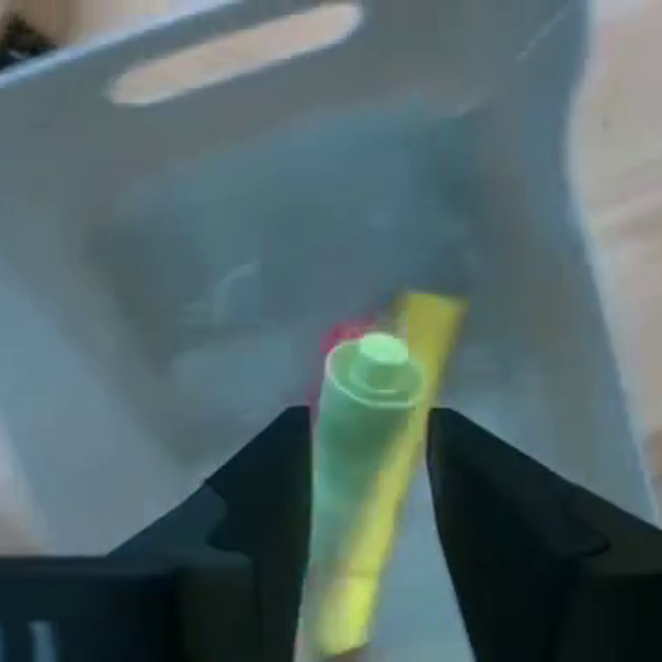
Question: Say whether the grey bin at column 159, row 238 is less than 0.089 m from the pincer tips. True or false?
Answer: false

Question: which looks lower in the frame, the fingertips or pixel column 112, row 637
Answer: pixel column 112, row 637

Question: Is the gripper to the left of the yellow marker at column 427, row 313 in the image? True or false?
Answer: true

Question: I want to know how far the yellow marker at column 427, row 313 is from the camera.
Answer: around 0.180 m

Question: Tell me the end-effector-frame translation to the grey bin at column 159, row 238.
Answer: left by 0.063 m, up by 0.020 m and forward by 0.092 m

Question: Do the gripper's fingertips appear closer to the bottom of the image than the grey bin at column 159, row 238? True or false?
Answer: true

